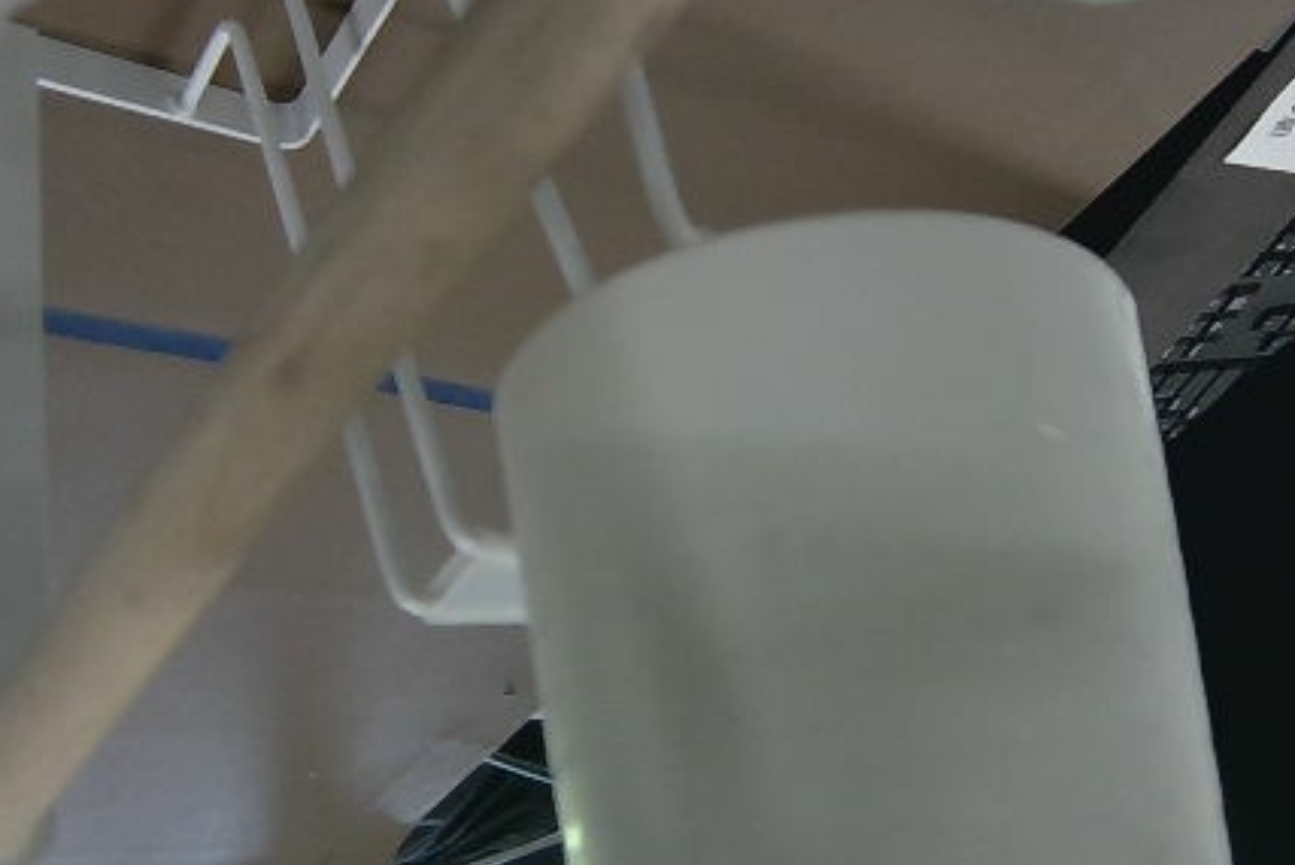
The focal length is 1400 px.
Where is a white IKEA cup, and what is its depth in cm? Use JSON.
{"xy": [865, 654], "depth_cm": 11.2}
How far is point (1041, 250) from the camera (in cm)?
12.8
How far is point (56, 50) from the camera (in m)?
0.293
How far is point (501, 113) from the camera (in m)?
0.113
